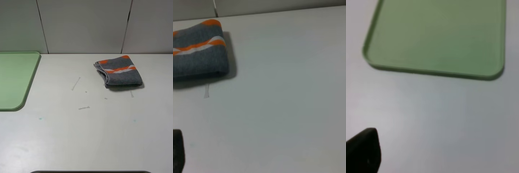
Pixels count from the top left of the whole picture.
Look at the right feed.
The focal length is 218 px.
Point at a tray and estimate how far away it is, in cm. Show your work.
Location: (438, 40)
Opposite edges: (366, 36), (504, 40)
Size in pixels = √((504 - 366)² + (40 - 36)²) = 138 px
Real size ≈ 26.8 cm
Depth = focal length × real size / size in pixels = 218 × 26.8 / 138 = 42.3 cm
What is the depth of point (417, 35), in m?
0.43
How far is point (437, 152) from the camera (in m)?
0.35
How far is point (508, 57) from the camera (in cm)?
42.9
